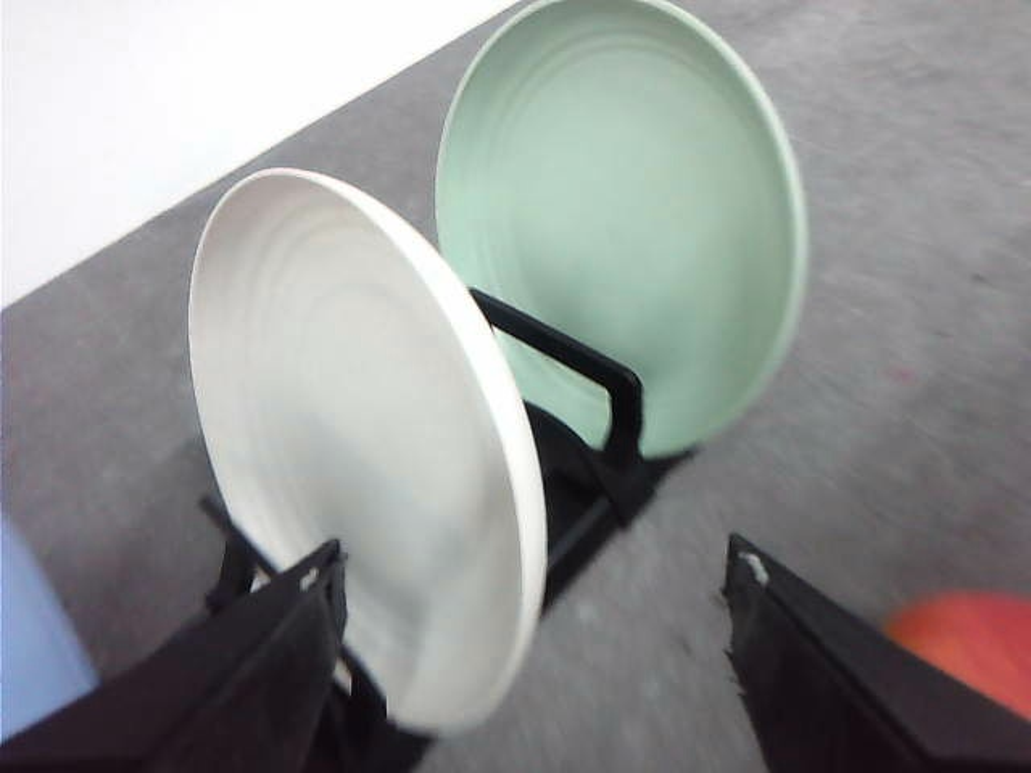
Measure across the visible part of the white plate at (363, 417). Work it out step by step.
True span ≈ 20.0 cm
Opposite edges: (249, 177), (491, 709)
Apparent span = √((491 − 249)² + (709 − 177)²) = 584 px
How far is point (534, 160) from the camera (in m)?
0.366
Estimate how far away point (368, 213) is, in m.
0.211
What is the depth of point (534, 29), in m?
0.325
